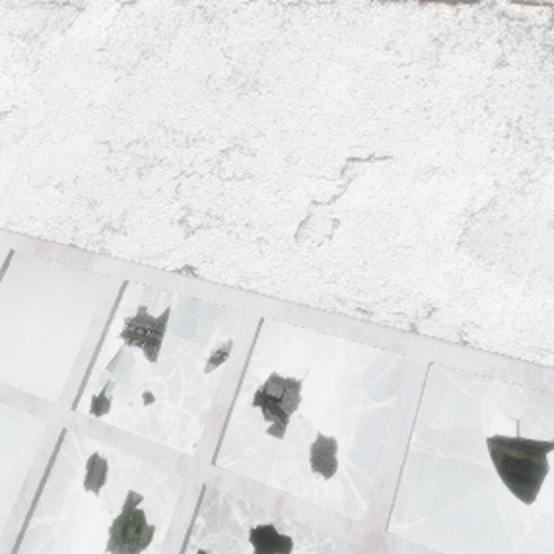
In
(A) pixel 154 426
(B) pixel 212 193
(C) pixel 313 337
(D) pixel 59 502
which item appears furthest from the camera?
(C) pixel 313 337

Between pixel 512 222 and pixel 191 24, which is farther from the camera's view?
pixel 191 24

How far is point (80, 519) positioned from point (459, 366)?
10.8 meters

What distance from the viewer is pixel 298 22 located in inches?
206

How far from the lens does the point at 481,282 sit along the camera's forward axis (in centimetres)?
393

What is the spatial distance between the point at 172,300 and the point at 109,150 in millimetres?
21556

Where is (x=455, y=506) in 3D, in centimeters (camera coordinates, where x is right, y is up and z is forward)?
(283, -353, 973)

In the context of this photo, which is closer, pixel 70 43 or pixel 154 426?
pixel 70 43

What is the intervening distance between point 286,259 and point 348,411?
19.2 meters

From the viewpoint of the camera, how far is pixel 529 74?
4.16 meters

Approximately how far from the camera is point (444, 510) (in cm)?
976

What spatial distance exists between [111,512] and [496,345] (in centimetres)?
1037

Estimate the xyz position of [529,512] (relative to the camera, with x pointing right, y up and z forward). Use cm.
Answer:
(569, -521, 1371)

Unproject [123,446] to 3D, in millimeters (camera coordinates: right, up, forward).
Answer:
(-1052, -1183, 4835)

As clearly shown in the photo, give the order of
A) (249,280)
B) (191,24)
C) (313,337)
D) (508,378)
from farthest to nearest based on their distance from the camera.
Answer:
(313,337), (191,24), (249,280), (508,378)

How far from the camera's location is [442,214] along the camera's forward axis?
4.18 meters

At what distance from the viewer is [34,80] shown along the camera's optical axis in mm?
6456

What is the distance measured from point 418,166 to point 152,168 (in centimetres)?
233

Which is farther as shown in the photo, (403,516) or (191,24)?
(403,516)

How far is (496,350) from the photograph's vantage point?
378cm

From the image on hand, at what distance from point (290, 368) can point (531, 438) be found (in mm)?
8400

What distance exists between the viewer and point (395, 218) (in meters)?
4.33

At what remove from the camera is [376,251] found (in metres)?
4.33
